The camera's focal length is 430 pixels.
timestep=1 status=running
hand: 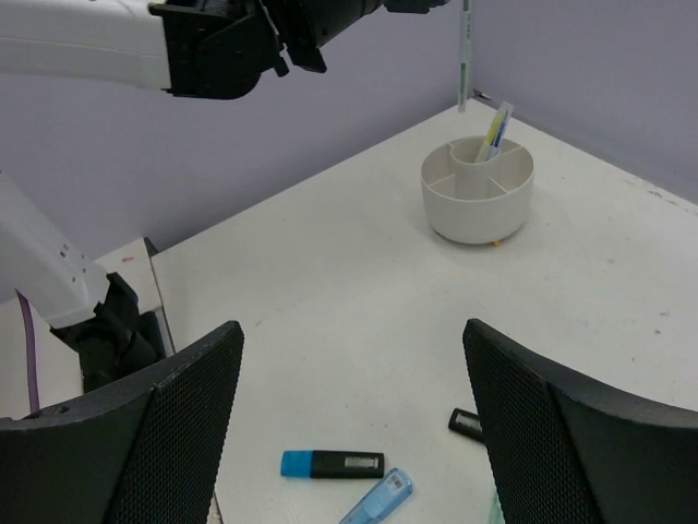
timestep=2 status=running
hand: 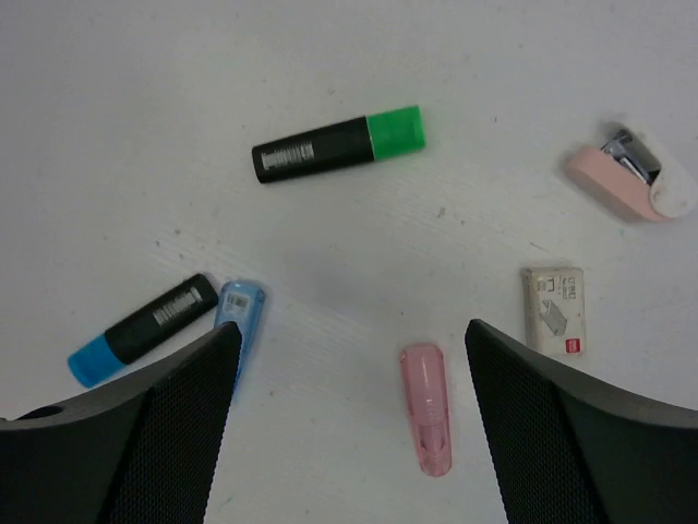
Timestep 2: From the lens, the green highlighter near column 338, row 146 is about 10.0 in away.
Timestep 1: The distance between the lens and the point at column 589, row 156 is 26.9 in.
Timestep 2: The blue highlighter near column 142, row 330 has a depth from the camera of 10.6 in.
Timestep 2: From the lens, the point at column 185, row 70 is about 10.6 in away.
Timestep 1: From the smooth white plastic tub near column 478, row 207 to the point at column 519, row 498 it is 18.3 in.
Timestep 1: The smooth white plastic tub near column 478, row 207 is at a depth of 20.9 in.
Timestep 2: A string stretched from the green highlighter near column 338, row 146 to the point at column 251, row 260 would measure 3.6 in.
